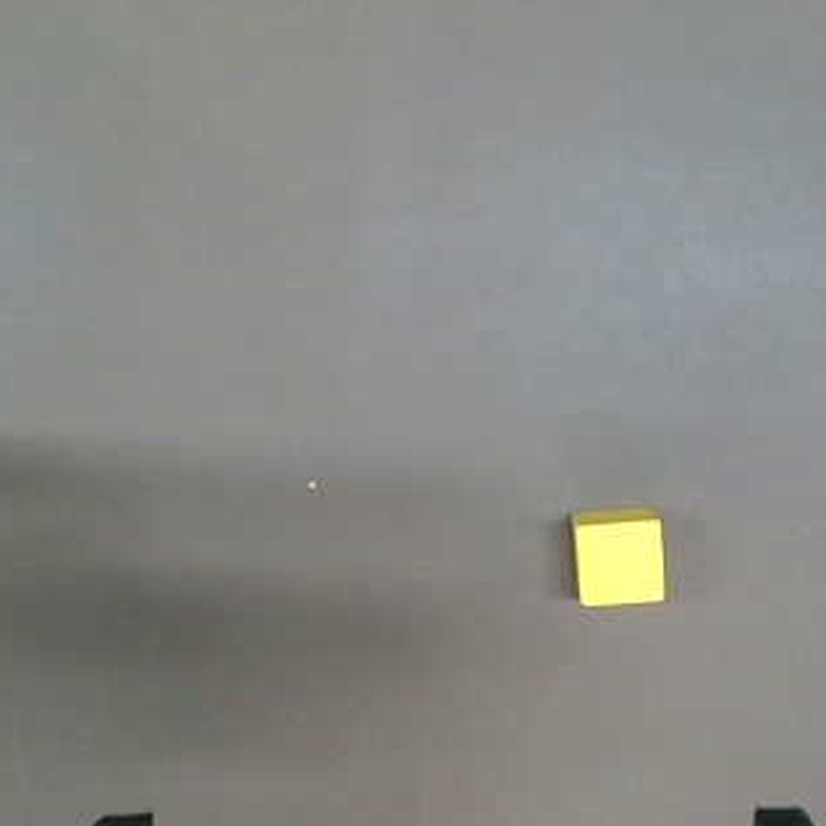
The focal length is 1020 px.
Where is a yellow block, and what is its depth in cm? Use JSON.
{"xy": [617, 541], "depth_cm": 59.5}
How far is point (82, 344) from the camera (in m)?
0.631
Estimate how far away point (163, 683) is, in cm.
65.7
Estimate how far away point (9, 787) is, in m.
0.667
